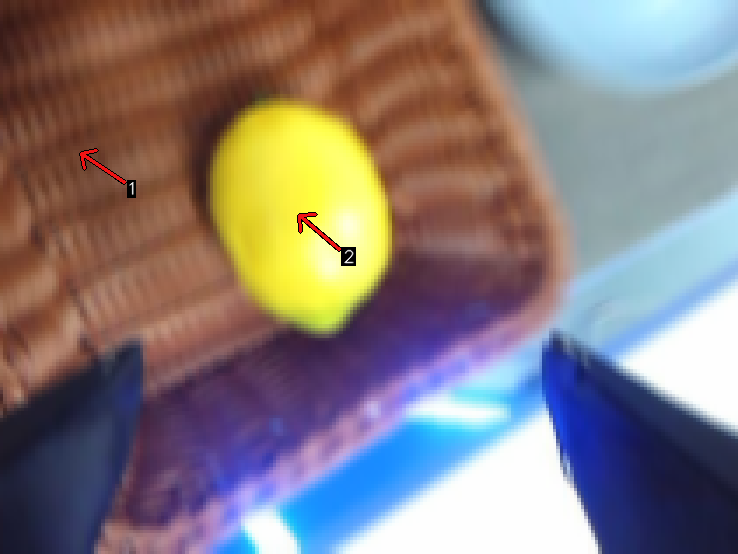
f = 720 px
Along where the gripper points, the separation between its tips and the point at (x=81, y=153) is 13.0 centimetres.
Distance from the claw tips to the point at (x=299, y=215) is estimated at 9.9 centimetres.
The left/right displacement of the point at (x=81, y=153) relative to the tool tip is 9.2 centimetres left.
